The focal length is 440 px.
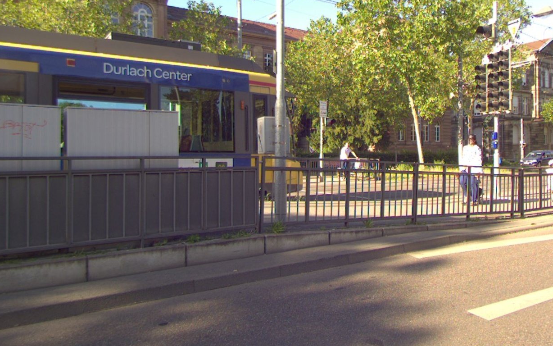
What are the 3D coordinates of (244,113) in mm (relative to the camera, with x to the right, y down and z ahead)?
(-684, -1248, 9631)

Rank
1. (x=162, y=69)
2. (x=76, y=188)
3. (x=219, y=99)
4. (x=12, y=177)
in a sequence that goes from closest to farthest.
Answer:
(x=12, y=177)
(x=76, y=188)
(x=162, y=69)
(x=219, y=99)

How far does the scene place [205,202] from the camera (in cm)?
519

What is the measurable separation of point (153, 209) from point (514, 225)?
615 centimetres

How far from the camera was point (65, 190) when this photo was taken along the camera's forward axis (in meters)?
4.48

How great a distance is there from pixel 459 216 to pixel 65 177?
21.6 feet

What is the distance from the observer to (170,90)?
11.0 metres

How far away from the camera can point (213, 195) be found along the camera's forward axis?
5284 mm

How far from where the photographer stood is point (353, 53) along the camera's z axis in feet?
76.0

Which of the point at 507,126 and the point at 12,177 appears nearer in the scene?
the point at 12,177

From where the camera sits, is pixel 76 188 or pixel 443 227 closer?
pixel 76 188

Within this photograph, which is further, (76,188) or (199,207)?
(199,207)

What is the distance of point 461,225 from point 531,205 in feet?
8.73

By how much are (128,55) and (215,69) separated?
1704mm

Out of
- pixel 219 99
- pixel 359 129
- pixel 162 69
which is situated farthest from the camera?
pixel 359 129

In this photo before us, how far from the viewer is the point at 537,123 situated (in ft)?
223

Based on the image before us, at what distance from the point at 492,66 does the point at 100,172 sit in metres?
11.0

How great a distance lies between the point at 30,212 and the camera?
4345 mm

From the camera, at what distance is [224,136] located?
9347mm

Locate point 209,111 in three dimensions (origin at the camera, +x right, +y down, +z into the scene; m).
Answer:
(-1.52, -1.37, 10.20)

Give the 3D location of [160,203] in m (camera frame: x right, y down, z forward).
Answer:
(-1.27, 0.31, 4.98)

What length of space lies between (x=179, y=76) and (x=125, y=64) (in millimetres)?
1033

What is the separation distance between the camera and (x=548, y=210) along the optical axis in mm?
9145
